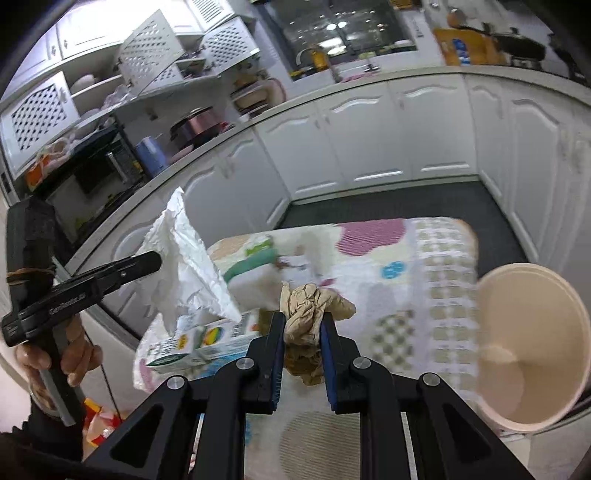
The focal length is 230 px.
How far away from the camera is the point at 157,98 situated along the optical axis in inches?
36.71

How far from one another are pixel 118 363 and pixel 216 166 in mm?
1003

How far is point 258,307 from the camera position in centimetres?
30.4

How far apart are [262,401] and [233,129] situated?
1.429 metres

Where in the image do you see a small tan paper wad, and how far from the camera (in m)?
(314, 302), 0.125 m

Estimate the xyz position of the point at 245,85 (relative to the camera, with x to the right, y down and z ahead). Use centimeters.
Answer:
(-42.3, -144.4, 140.8)

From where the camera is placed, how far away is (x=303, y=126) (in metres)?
1.246

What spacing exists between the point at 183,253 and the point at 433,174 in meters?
1.500

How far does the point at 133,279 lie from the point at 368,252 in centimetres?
29.6

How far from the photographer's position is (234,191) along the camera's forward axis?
1.186m

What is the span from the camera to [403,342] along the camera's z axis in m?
0.208

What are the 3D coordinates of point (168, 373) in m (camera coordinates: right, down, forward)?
(-0.213, 0.184, 0.303)

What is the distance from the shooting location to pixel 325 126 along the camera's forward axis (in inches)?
47.44

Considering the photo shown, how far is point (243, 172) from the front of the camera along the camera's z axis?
125.4 centimetres

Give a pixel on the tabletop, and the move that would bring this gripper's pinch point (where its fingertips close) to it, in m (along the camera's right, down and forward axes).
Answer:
(436, 280), offset (0.167, -0.015, 0.109)

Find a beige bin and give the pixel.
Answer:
(532,354)

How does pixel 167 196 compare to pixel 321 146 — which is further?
pixel 321 146

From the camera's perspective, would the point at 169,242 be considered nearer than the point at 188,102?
Yes

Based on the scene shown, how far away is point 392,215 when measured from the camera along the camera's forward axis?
3.903ft

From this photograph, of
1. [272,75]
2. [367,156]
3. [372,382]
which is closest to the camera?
[372,382]
